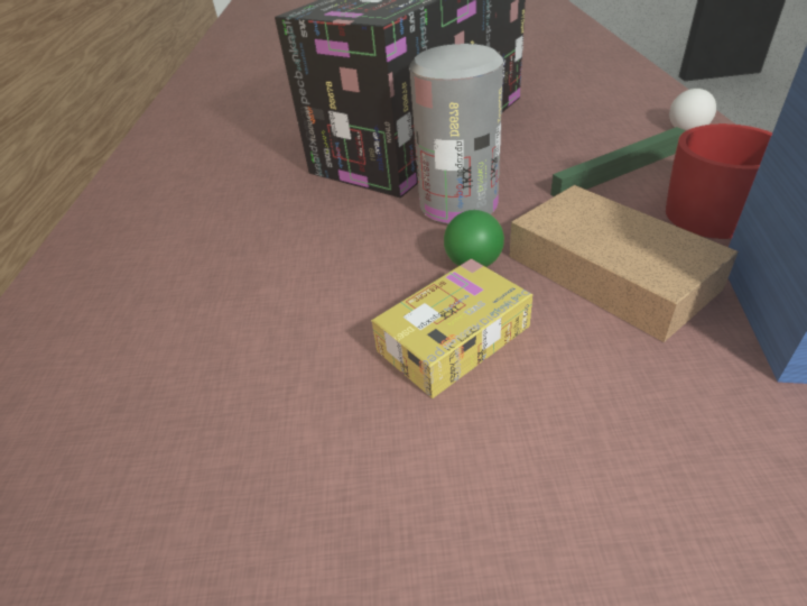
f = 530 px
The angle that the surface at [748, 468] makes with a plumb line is 90°.
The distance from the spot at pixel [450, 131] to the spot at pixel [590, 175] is 15 cm.
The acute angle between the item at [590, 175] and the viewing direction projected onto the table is 65°.
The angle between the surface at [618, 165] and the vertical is 1°.
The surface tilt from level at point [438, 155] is 90°.
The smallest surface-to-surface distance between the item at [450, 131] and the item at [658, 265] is 5 cm.
